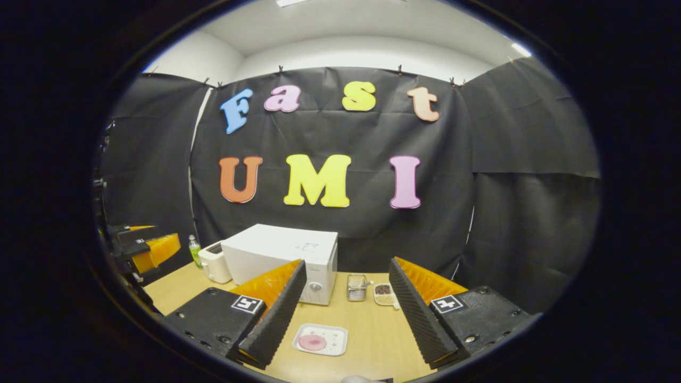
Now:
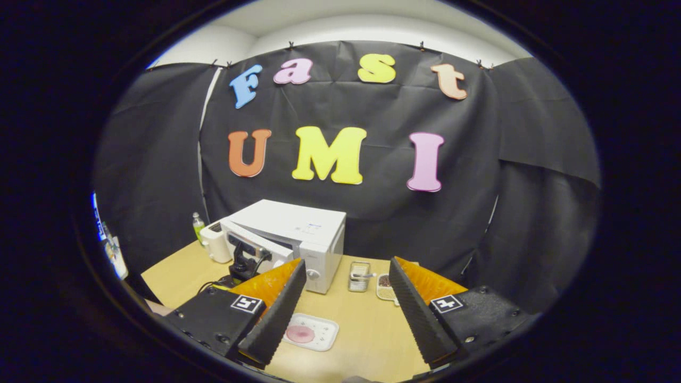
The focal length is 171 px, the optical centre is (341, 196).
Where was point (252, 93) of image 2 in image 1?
[243, 119]
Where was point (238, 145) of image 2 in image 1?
[229, 171]
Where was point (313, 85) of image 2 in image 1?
[301, 114]
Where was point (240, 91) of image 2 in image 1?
[231, 116]
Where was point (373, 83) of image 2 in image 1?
[355, 112]
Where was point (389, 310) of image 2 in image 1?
[390, 314]
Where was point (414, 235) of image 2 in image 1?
[401, 248]
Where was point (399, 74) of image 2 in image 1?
[378, 101]
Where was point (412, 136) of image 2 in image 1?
[391, 160]
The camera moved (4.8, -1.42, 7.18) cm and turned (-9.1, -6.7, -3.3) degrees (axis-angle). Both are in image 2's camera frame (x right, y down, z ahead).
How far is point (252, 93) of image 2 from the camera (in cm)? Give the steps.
In image 1: (243, 119)
Lens distortion: too large to triangulate
Depth ≈ 73.2 cm
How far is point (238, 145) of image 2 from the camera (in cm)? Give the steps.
In image 1: (229, 171)
Lens distortion: too large to triangulate
Depth ≈ 83.9 cm
